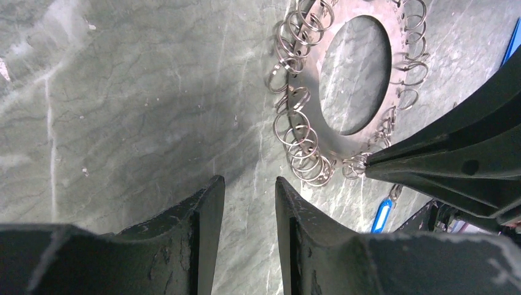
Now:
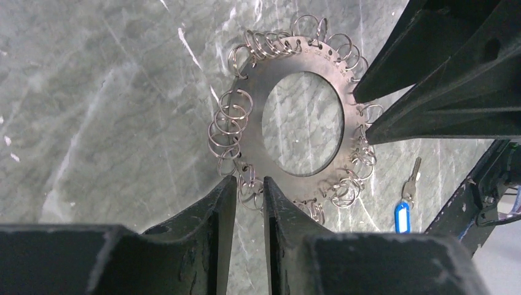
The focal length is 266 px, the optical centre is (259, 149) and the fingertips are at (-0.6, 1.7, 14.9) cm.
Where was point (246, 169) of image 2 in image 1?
[295, 94]
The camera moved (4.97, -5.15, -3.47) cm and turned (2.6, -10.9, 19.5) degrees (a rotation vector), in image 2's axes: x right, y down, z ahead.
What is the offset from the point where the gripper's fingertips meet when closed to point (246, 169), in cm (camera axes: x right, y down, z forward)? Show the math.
Match in image 1: (295, 94)
Lens distortion: small
With the camera's turn undone = (295, 94) rotated by (-2.6, 10.9, -19.5) degrees = (327, 87)
Shift in y = 87 - 169 = -82 px
Pixels from centre = 87 - 149 = -62 px
Depth = (focal length * move down - pixels from centre * move ahead) / shift = (266 * (-5.15) - (-62) * (-3.47)) / (-82) = (-1369.9 - 215.14) / (-82) = -1585.04 / (-82) = 19.3 cm
Right of the camera = (x - centre x) * depth / focal length = (246 - 259) * 19.3 / 266 = -0.9 cm
Down from the camera = (y - centre y) * depth / focal length = (169 - 149) * 19.3 / 266 = 1.5 cm
From the fingertips = (right, down, depth) - fingertips = (-0.9, 1.5, 19.3) - (-0.6, 1.7, 14.9) = (-0.3, -0.2, 4.4) cm
If I closed now, would that point be between the fingertips? no
